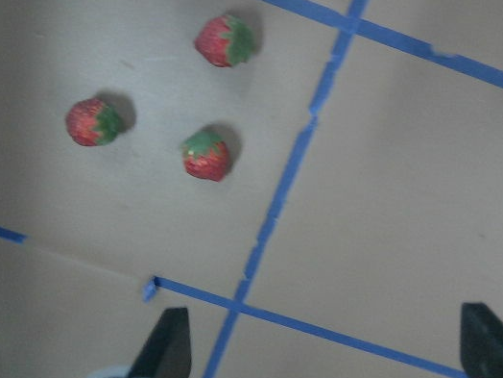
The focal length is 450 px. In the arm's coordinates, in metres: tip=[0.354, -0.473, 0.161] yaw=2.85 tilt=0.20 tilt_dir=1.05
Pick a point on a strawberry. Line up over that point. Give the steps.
Strawberry: at (224, 42)
Where the gripper would land: (318, 169)
Error right in the image ≈ -0.054 m
Error up in the image ≈ 0.089 m
Image right, in the arm's axes = (cos(yaw), sin(yaw)) = (cos(2.85), sin(2.85)) = (-0.958, 0.287)
Image up, in the arm's axes = (-sin(yaw), cos(yaw)) = (-0.287, -0.958)
Move = error right × image right + error up × image up = -0.054 × (-0.958, 0.287) + 0.089 × (-0.287, -0.958) = (0.026, -0.101) m
Goal = tip + move = (0.354, -0.473) + (0.026, -0.101) = (0.380, -0.574) m
Length of the move = √(0.026² + (-0.101)²) = 0.104 m
Lined up to begin with (within 0.02 m)? 0.104 ≥ 0.02, so no
